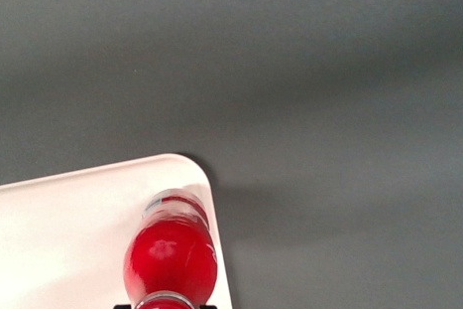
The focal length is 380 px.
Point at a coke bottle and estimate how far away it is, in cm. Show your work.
Location: (170, 257)
Edge pixels: (125, 286), (213, 286)
Apparent size = 213 - 125 = 88 px
True size ≈ 4.0 cm
Distance = focal length * true size / apparent size = 380 * 4.0 / 88 = 17.3 cm
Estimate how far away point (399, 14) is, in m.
0.298
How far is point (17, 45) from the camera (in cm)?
31.7
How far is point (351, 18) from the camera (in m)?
0.300
